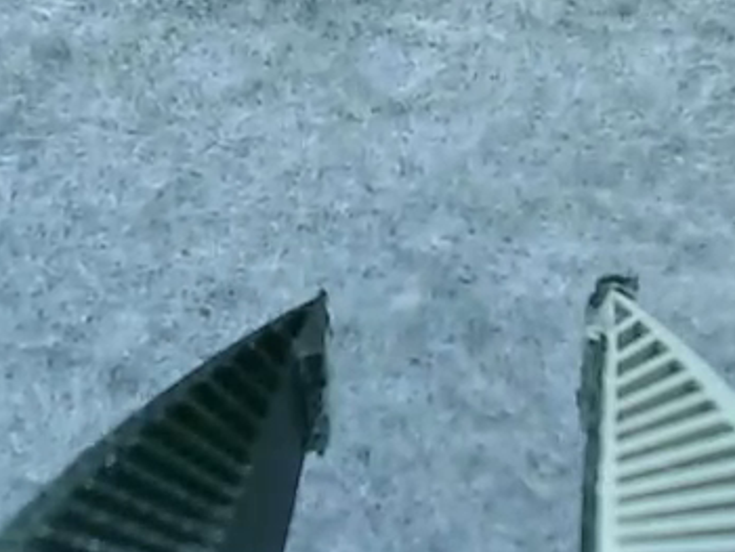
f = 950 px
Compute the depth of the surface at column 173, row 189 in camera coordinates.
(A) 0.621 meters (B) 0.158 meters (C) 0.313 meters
B
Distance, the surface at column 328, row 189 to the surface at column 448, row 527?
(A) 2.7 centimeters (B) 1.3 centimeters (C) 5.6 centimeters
C
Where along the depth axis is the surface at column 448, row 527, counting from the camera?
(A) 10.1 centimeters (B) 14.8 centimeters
B
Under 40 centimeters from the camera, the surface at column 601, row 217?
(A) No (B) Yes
B
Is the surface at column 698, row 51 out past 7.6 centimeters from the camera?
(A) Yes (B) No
A
